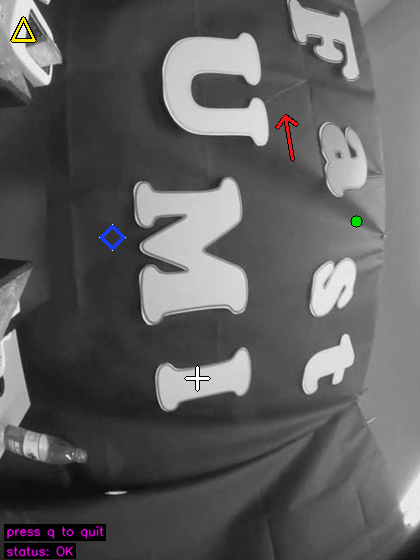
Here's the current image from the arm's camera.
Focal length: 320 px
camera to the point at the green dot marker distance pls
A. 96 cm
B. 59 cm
A.
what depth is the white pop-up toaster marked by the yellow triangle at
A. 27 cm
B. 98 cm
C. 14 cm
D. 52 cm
A.
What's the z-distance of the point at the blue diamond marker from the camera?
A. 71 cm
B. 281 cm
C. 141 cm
A.
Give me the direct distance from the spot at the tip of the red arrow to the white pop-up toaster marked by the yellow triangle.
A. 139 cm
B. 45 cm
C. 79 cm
C.
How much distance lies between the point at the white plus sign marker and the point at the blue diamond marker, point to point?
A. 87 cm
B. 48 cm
B.
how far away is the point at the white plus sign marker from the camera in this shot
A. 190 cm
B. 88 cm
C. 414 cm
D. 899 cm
B.
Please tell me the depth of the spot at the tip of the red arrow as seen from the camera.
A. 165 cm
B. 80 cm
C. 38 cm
B.
